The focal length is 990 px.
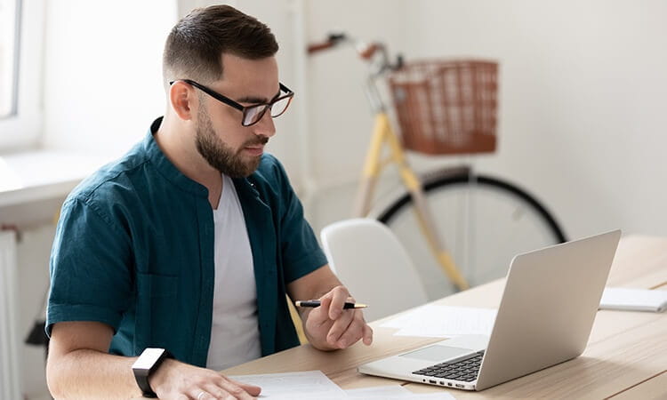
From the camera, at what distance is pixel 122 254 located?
166 centimetres

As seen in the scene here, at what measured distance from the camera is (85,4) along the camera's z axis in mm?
2951

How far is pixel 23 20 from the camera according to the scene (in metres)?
2.99

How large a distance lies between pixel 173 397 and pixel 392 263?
1029mm

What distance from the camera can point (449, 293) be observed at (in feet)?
13.2

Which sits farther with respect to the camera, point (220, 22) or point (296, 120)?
point (296, 120)

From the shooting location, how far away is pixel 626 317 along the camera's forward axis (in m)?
1.86

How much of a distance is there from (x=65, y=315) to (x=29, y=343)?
1.16 meters

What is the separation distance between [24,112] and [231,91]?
1533 mm

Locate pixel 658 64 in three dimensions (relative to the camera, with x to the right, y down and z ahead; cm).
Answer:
(113, -47, 344)

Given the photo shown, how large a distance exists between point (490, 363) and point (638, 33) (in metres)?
2.32

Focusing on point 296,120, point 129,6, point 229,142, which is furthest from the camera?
point 296,120

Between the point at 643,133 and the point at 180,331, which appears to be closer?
the point at 180,331

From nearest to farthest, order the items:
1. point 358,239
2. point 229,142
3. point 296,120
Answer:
point 229,142
point 358,239
point 296,120

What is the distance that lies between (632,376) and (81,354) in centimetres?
86

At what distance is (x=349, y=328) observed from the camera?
5.54 feet

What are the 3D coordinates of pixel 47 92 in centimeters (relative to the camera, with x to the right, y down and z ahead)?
(-90, -34, 310)

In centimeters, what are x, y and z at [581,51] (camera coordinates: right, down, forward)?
(90, -54, 360)

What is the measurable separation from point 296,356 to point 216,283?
0.75 feet

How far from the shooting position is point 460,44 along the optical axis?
3.91m

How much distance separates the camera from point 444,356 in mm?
1631

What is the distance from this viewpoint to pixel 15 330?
2.62 m

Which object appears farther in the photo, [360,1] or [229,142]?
[360,1]
